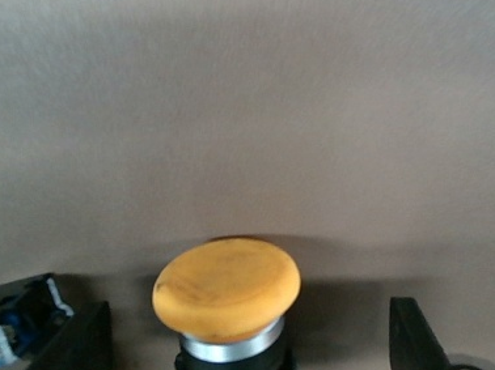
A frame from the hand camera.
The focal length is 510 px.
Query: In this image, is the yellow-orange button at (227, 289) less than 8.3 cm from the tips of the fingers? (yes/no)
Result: Yes
